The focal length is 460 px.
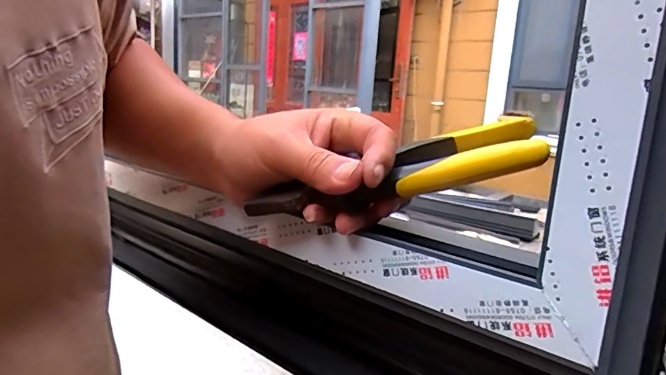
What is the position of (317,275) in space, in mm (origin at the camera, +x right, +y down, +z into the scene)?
(-11, 65, 340)

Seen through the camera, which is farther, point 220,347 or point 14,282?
point 220,347

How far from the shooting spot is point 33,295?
279 mm

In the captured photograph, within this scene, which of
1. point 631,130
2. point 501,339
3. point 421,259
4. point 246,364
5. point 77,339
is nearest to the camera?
point 631,130

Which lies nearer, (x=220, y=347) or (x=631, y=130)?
(x=631, y=130)

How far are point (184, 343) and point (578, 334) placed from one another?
2.520 m

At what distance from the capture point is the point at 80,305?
0.312 metres

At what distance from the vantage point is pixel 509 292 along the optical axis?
0.244m

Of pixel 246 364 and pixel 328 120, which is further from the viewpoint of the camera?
pixel 246 364

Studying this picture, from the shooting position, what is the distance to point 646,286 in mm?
210

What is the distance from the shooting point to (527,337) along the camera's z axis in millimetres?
240

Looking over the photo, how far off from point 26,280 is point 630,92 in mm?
332

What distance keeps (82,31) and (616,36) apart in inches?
11.02

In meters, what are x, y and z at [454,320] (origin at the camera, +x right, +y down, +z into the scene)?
(0.071, 0.077, 0.267)

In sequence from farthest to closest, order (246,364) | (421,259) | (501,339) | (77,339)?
(246,364)
(77,339)
(421,259)
(501,339)

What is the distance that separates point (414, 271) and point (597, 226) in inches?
4.18

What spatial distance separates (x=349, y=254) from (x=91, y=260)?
17.2 centimetres

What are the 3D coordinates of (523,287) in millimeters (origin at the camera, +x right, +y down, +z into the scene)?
(99, 52, 238)

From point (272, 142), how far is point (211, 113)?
102mm

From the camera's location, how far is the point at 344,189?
27.3 centimetres

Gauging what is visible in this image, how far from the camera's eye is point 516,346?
24.6 centimetres

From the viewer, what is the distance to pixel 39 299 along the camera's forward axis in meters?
0.285

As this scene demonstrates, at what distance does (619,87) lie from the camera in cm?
20.5
